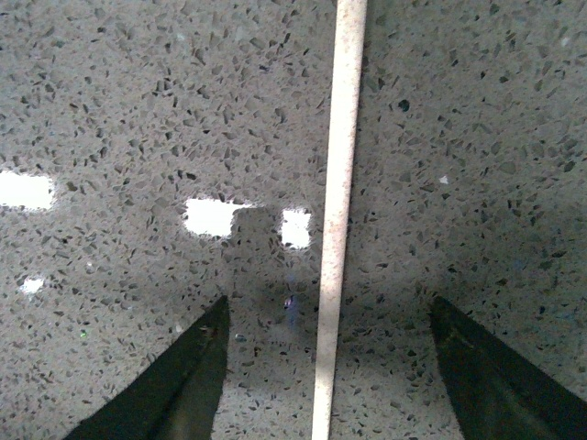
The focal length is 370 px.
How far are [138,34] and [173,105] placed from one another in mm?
20

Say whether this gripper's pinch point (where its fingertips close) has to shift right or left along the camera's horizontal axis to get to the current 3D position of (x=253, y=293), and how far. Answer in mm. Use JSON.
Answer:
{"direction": "left", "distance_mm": 20}

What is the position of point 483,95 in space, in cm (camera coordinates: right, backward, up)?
(4.5, -8.6, 3.1)

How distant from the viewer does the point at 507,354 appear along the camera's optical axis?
77 millimetres

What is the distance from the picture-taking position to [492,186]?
91mm

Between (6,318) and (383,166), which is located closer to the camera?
(383,166)

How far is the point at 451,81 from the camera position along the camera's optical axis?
0.086 metres

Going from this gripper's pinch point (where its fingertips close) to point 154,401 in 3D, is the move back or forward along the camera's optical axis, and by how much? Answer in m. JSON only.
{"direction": "back", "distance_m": 0.038}

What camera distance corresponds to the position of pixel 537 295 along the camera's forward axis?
97 mm

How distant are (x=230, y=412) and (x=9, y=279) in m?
0.085

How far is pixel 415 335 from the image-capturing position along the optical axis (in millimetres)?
104

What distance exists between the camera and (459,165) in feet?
0.298

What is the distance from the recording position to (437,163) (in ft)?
0.300

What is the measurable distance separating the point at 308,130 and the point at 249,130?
0.016 m

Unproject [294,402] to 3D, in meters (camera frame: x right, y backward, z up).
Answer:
(0.000, -0.115, -0.057)

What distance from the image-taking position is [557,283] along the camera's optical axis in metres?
0.095

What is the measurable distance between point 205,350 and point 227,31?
7.6 centimetres

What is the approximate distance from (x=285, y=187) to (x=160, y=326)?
0.199 feet

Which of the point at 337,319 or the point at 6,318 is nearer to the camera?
the point at 337,319

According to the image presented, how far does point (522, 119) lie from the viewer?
86 mm

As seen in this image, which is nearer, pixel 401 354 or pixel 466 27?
pixel 466 27

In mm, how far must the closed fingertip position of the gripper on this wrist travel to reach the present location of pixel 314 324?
10

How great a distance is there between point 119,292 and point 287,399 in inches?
2.47

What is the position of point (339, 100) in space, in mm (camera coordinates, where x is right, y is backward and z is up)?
(11, -89, 30)

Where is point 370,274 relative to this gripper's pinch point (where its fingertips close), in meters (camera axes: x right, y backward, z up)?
(0.013, -0.001, 0.009)
